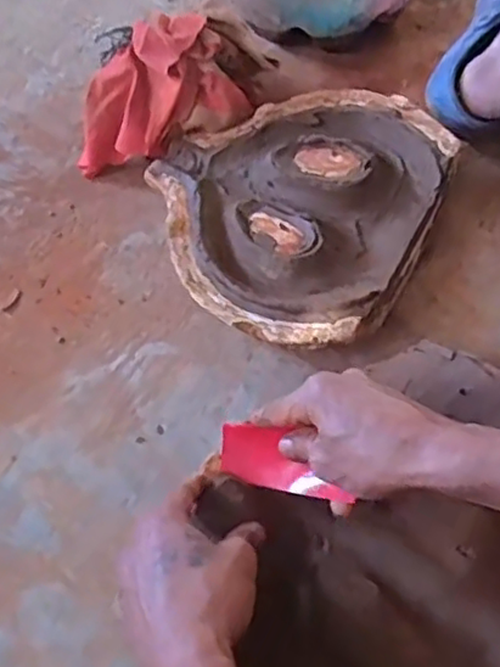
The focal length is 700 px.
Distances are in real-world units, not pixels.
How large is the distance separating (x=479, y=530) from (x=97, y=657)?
273 millimetres

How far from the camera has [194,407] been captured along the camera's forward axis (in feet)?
1.93

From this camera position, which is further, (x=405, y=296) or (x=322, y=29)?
(x=322, y=29)

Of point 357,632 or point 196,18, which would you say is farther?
point 196,18

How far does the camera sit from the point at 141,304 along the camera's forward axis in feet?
2.12

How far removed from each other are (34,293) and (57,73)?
0.30 metres

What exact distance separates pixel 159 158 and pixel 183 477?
31.8 centimetres

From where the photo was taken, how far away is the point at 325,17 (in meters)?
0.74

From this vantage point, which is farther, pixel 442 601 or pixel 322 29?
pixel 322 29

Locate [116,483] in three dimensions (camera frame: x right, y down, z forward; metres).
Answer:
(-0.106, 0.119, 0.561)

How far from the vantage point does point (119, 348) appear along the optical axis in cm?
62.6

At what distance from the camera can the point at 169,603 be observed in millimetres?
371

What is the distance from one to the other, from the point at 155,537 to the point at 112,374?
231 millimetres

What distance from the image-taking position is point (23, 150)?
2.463ft

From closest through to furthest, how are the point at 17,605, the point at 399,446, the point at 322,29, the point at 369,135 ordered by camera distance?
the point at 399,446, the point at 17,605, the point at 369,135, the point at 322,29

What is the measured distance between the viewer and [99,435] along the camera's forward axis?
583 mm

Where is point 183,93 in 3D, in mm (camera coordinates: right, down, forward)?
(-63, -227, 658)

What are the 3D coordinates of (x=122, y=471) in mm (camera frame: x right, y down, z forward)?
(-102, 110, 566)

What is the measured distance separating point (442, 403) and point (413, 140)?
25.8cm

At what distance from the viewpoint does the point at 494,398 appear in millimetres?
488

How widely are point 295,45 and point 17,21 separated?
35.4 cm

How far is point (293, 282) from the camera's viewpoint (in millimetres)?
588

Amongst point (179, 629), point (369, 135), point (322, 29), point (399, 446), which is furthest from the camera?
point (322, 29)
